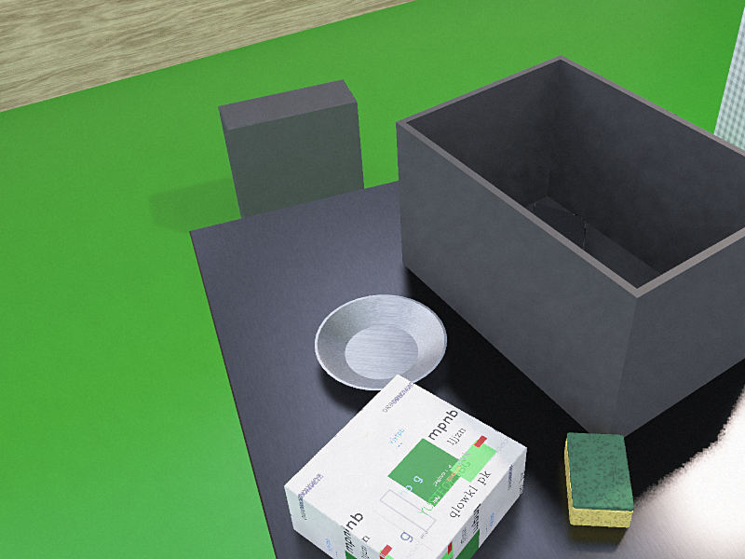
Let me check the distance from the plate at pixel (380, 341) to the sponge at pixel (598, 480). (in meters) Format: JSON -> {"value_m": 0.317}
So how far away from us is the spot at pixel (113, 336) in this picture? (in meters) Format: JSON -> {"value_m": 2.430}
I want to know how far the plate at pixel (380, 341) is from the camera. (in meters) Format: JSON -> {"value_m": 1.030}
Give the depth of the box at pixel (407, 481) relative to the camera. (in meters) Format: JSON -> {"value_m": 0.792}
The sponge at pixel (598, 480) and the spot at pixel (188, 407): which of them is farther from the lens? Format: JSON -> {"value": "spot at pixel (188, 407)"}
